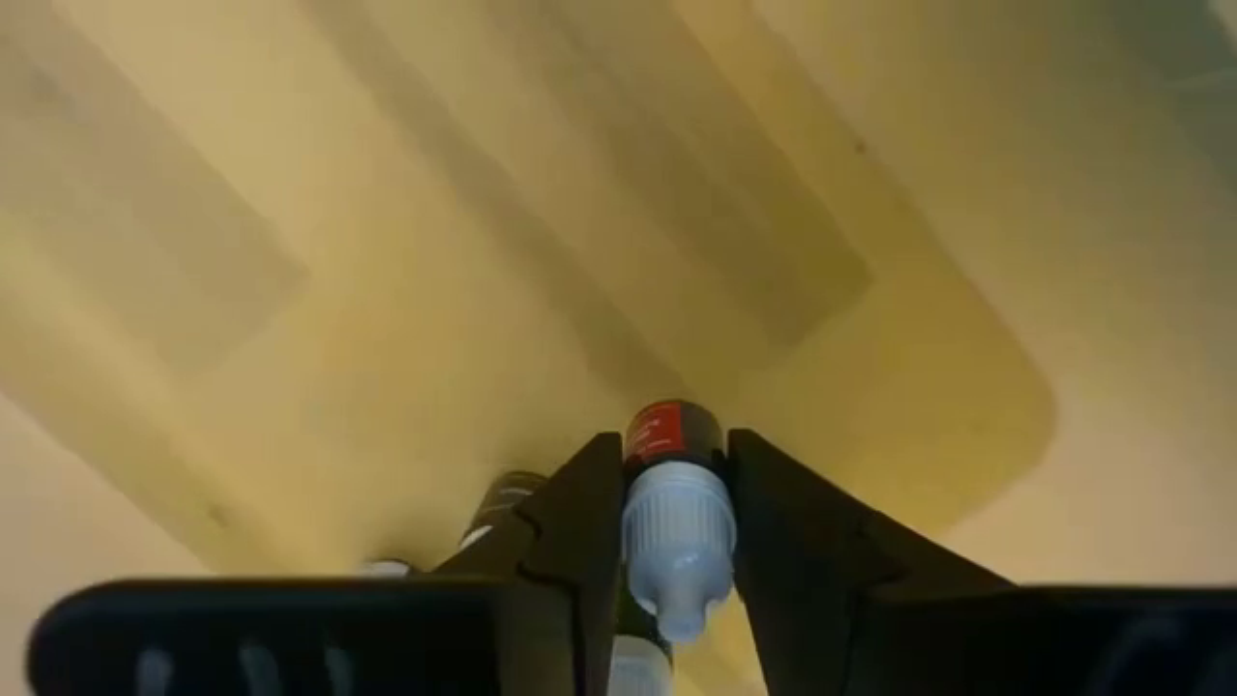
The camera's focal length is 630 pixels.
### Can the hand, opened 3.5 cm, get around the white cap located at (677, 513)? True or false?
true

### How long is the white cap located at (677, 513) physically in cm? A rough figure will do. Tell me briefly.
Approximately 2 cm.

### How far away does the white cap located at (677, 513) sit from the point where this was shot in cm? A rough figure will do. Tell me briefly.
8 cm, roughly.

